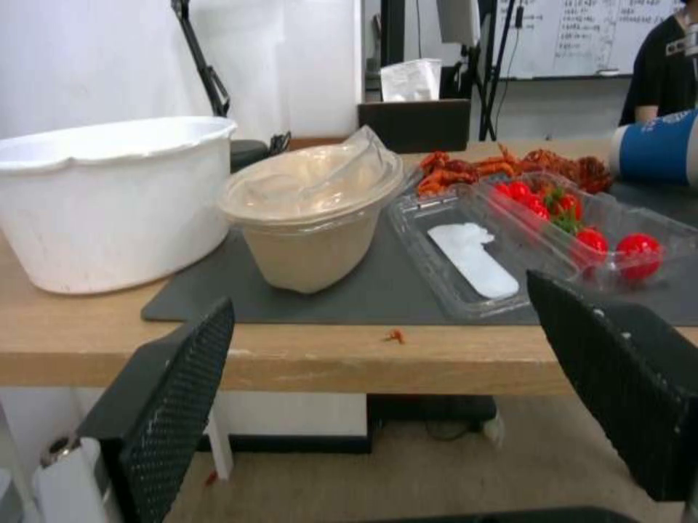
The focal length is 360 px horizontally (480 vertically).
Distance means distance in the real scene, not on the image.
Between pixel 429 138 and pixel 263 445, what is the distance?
886mm

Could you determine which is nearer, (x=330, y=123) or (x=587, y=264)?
(x=587, y=264)

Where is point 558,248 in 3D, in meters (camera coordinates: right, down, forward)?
(0.177, -0.011, 0.295)

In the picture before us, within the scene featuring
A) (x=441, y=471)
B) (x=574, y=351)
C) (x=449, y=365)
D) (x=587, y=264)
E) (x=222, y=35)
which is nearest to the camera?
(x=574, y=351)

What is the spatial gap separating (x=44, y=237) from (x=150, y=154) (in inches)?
3.80

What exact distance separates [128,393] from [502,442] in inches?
51.16

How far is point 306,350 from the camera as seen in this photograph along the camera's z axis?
0.777 feet

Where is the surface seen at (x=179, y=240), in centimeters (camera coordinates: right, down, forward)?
(-14.7, -1.8, 32.0)

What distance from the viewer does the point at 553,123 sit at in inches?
109.40

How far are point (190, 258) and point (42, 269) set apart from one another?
113 mm

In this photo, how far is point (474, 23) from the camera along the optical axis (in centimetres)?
121.8

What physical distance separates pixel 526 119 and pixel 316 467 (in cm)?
260.3

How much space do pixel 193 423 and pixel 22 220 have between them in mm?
281

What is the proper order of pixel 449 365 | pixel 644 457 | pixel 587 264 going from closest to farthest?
pixel 644 457, pixel 449 365, pixel 587 264

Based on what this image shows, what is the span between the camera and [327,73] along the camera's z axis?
29.84 inches

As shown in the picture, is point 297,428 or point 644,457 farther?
point 297,428

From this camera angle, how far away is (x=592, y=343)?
0.287 feet

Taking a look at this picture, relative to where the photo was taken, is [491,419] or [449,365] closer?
[449,365]

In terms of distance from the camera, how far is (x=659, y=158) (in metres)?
0.473

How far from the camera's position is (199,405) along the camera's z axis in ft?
0.315

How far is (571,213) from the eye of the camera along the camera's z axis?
349 mm

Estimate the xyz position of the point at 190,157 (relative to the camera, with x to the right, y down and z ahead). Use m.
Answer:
(-0.131, -0.069, 0.303)

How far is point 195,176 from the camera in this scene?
31.1cm
